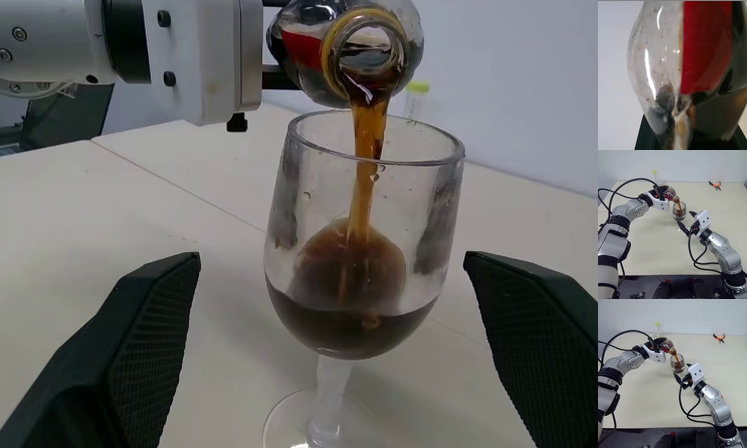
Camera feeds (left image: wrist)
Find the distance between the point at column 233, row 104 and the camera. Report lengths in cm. 14.7
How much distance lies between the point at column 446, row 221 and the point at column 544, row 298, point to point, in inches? 2.8
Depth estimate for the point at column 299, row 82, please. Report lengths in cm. 15.8
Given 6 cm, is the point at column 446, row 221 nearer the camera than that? No
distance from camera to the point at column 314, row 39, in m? 0.138
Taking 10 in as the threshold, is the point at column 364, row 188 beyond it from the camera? No
